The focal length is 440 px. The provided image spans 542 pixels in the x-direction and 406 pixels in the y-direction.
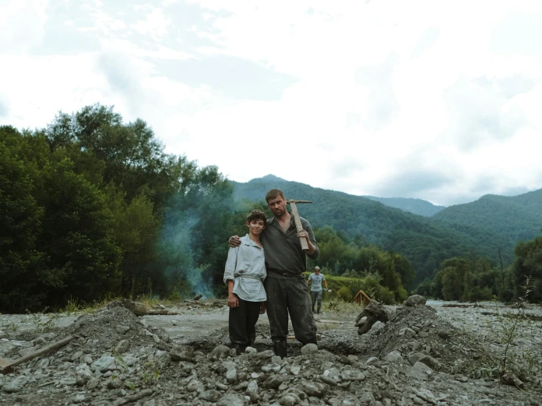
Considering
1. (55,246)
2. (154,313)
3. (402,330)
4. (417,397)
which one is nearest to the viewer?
(417,397)

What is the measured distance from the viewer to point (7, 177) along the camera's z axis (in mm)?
16738

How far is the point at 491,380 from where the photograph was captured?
15.8ft

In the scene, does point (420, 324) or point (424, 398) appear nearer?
point (424, 398)

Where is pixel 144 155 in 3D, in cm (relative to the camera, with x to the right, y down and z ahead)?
(-1013, -383, 3494)

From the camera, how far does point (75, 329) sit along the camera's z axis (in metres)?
6.21

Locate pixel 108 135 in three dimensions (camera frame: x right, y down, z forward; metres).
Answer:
(-12.27, -5.09, 33.00)

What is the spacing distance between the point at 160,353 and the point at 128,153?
30.8 metres

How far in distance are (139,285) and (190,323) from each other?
57.9 ft

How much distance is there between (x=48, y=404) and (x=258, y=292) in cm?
244

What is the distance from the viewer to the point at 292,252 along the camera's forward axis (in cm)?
547

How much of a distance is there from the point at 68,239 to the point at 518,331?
17.8 m

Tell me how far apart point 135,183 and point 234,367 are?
1229 inches

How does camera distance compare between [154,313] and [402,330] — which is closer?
[402,330]

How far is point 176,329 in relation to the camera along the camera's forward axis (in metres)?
10.8

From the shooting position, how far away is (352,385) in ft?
13.5

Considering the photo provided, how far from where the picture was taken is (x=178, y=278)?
30.9 m

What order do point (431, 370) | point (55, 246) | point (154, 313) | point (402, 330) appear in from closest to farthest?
point (431, 370) → point (402, 330) → point (154, 313) → point (55, 246)

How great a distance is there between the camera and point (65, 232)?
20474mm

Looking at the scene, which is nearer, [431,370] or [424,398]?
[424,398]

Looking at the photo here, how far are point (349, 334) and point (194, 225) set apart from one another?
2685 centimetres

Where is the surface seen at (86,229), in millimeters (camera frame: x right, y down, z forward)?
(-8877, 1261, 21038)

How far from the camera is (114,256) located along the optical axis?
21916 millimetres
